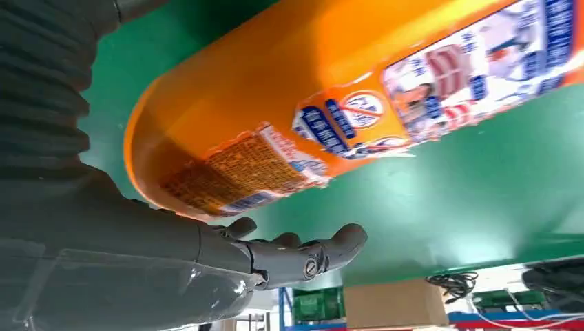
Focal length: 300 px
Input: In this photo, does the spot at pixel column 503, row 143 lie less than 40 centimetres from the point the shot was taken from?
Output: Yes.
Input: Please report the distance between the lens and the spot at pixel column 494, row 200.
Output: Roughly 34.1 centimetres.
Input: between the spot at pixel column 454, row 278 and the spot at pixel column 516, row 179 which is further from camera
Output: The spot at pixel column 454, row 278.
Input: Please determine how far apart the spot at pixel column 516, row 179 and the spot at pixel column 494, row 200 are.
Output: Roughly 5.3 centimetres.
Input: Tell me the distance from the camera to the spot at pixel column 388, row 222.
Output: Roughly 39.6 centimetres.
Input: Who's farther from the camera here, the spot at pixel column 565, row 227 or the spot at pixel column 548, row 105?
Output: The spot at pixel column 565, row 227.
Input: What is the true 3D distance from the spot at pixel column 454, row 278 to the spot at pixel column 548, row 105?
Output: Roughly 65.6 centimetres.
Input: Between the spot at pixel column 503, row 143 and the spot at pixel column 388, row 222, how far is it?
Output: Roughly 18.9 centimetres.
